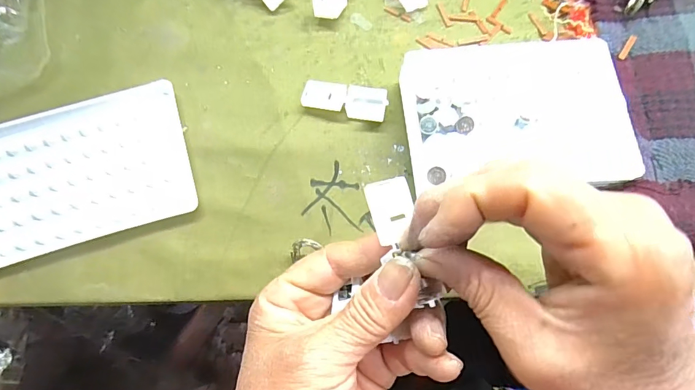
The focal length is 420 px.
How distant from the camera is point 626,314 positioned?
12.3 cm

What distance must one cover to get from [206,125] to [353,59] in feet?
0.365

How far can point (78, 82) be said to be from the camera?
0.958ft

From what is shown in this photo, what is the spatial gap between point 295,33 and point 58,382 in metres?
0.969

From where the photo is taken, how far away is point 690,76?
27.5 cm

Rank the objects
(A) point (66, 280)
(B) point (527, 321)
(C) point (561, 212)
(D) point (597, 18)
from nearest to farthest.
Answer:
(C) point (561, 212) → (B) point (527, 321) → (A) point (66, 280) → (D) point (597, 18)

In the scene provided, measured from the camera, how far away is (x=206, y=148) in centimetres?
27.3

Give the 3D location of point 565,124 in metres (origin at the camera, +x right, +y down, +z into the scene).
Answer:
(0.134, -0.044, 0.255)

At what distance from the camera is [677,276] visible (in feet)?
0.379

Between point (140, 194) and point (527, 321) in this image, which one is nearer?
point (527, 321)

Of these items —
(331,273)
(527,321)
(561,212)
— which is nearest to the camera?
(561,212)

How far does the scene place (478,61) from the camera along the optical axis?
27.2 cm

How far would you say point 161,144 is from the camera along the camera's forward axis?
0.269 metres

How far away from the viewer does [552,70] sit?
268 mm

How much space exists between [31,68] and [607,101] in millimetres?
382

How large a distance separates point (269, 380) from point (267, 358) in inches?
0.42

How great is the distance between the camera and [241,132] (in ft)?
0.911

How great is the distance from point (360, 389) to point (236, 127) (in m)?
0.180

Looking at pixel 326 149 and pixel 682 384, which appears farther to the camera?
pixel 326 149

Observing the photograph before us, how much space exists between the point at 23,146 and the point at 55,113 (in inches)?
1.16

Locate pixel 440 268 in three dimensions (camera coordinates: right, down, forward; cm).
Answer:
(3.6, 2.9, 16.1)

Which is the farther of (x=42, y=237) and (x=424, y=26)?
(x=424, y=26)

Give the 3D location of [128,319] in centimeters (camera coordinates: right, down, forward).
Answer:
(-43.0, 24.5, 81.5)
